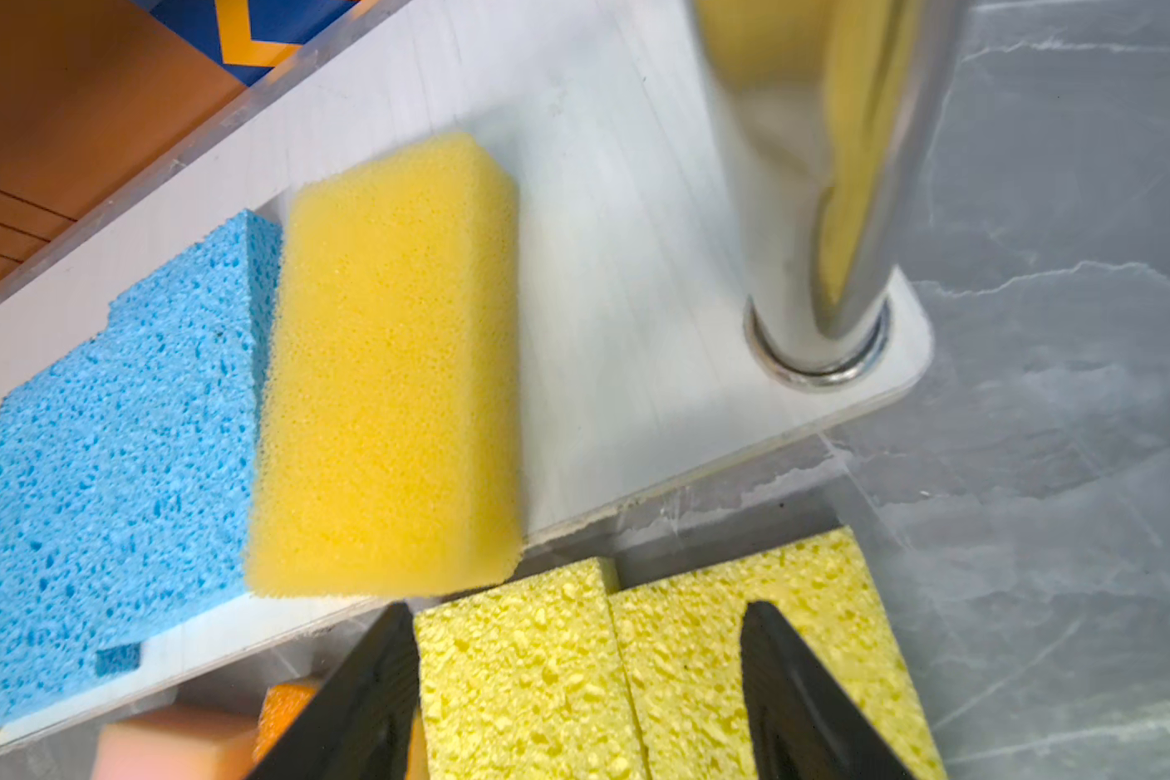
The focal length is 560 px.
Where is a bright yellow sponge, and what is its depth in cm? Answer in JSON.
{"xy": [388, 459], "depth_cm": 13.9}
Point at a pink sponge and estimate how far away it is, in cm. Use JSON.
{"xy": [177, 753], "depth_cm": 21.2}
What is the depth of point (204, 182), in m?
0.251
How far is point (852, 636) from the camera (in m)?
0.149
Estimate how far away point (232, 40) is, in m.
0.388
